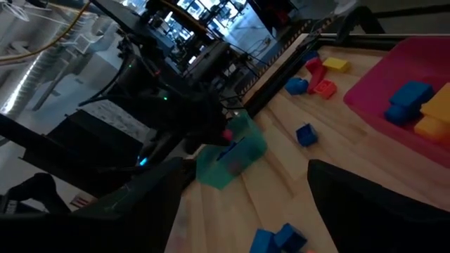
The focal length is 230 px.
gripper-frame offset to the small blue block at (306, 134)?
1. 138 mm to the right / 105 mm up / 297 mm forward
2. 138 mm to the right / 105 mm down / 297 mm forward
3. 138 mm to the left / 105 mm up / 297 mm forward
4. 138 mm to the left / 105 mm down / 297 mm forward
2. 138 mm to the right / 105 mm down / 297 mm forward

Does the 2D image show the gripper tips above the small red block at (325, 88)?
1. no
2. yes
1. no

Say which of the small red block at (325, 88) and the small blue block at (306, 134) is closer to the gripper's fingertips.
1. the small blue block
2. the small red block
1. the small blue block

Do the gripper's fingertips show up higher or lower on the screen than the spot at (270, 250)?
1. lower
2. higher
2. higher

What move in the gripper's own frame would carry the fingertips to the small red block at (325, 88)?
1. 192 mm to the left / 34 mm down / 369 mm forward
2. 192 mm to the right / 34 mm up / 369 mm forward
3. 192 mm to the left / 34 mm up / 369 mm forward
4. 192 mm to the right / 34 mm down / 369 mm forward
4. 192 mm to the right / 34 mm down / 369 mm forward

